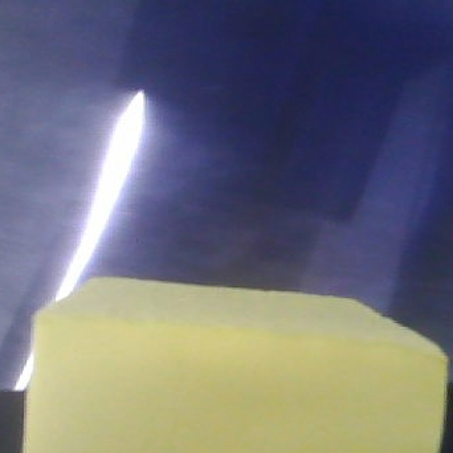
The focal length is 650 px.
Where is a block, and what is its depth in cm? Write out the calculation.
Pixel: (228, 435)
Opposite edges: (24, 435), (441, 435)
Size in pixels = 441 - 24 = 417 px
Physical size ≈ 5.1 cm
Distance = focal length · physical size / size in pixels = 650 · 5.1 / 417 = 7.9 cm
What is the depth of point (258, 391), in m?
0.079
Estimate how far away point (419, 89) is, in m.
0.270
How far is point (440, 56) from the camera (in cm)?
27.3
